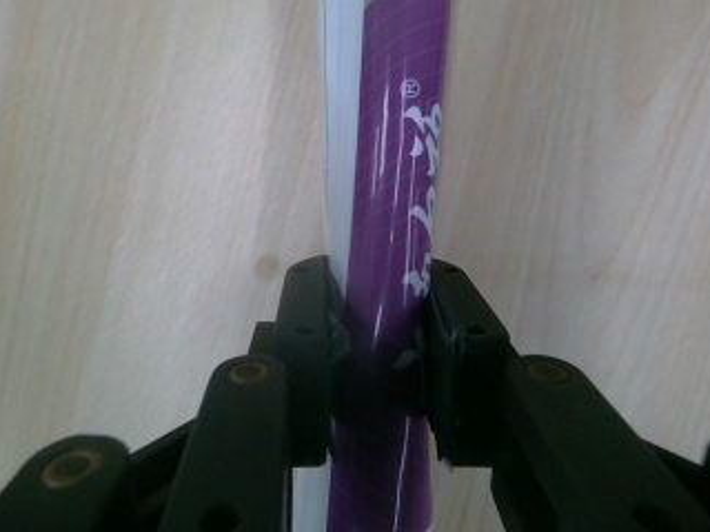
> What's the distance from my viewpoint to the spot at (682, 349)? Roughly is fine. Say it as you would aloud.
One hundred thirty-seven millimetres
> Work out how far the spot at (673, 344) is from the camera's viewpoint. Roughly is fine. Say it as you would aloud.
One hundred thirty-six millimetres
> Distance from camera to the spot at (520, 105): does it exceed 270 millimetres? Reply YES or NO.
NO
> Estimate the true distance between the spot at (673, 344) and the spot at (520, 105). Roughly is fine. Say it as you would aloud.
Seventy-eight millimetres
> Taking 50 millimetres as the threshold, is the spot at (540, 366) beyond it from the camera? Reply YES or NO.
YES
